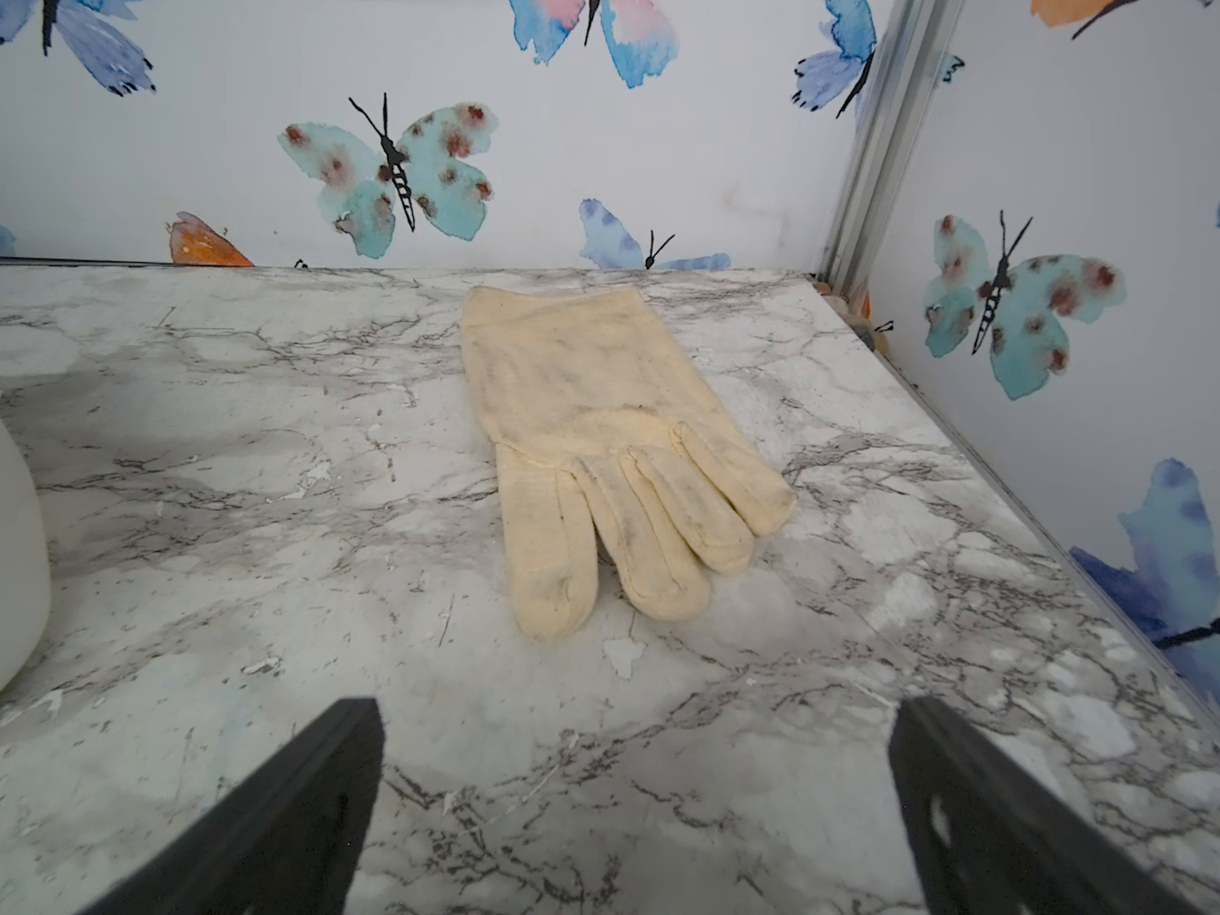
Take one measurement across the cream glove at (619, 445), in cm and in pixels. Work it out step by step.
Physical size ≈ 12.6 cm
Edges: (497, 470), (732, 422)
Apparent size = √((732 - 497)² + (470 - 422)²) = 240 px
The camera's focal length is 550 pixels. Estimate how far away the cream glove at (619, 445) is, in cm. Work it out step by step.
Distance = focal length · physical size / apparent size = 550 · 12.6 / 240 = 28.9 cm
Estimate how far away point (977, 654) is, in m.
0.219
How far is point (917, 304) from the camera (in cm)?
43.7
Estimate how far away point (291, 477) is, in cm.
25.6
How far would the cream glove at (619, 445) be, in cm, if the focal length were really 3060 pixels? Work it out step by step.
Distance = focal length · physical size / apparent size = 3060 · 12.6 / 240 = 160.7 cm
